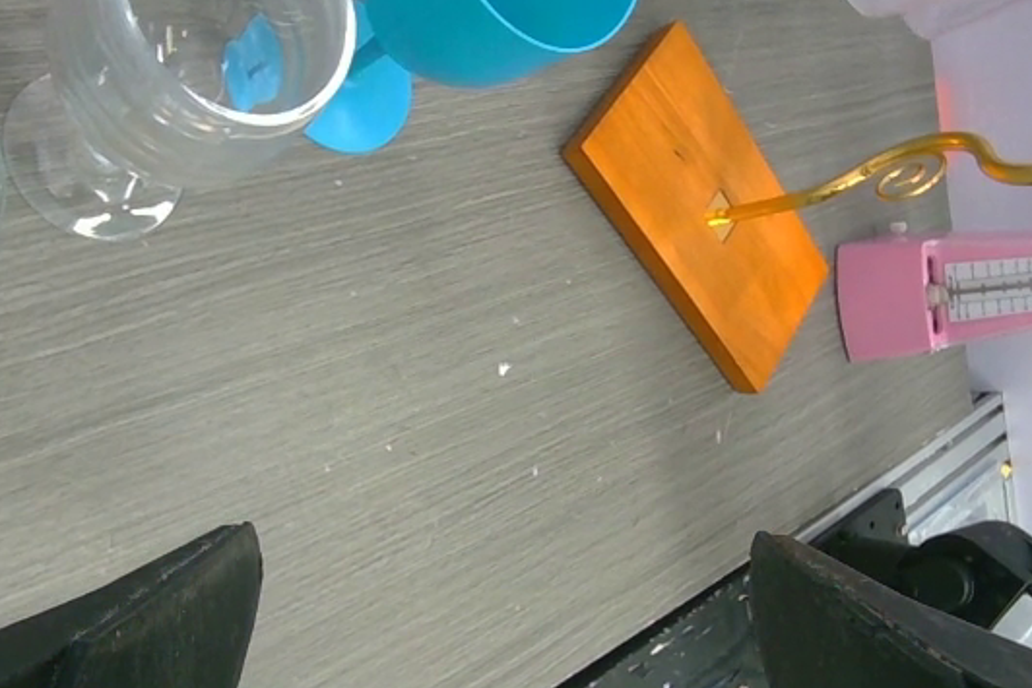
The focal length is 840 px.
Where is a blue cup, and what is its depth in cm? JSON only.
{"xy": [472, 26], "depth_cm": 26.6}
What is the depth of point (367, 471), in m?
0.42
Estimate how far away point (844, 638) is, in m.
0.10
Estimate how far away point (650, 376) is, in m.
0.53
